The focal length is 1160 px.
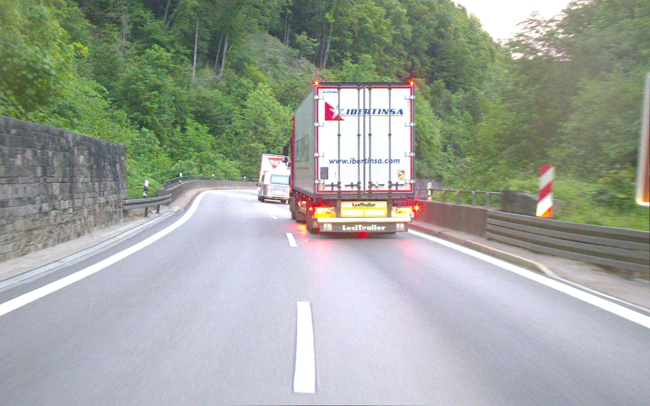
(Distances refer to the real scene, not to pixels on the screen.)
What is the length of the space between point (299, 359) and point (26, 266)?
11.0 metres

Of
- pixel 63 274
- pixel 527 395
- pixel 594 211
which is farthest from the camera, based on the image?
pixel 594 211

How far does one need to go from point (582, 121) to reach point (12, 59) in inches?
717

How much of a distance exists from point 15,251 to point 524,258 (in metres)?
9.09

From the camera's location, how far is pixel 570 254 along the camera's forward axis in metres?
20.8

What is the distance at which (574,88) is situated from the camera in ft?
140

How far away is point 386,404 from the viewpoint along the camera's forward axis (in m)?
8.05

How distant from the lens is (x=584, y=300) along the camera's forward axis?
15168mm

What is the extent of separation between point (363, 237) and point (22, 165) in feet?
37.3

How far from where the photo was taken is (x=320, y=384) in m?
8.87

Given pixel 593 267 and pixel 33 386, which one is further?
pixel 593 267

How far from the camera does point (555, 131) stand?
151 ft

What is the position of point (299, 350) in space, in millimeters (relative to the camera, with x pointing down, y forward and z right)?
(1375, 10591, -215)

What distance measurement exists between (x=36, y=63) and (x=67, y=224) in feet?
22.4

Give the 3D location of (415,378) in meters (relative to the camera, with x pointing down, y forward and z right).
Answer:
(1.42, 9.21, 0.73)

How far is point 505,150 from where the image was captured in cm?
5594

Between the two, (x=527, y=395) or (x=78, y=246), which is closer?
(x=527, y=395)

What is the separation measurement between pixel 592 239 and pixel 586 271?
852 mm

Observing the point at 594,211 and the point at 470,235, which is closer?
the point at 594,211

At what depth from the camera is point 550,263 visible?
2012cm

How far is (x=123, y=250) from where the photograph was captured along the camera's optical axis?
2475 centimetres

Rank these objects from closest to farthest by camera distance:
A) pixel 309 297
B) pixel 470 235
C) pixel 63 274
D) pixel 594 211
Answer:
1. pixel 309 297
2. pixel 63 274
3. pixel 594 211
4. pixel 470 235

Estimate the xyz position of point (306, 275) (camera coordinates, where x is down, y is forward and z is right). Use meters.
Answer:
(1.24, 19.01, -0.27)
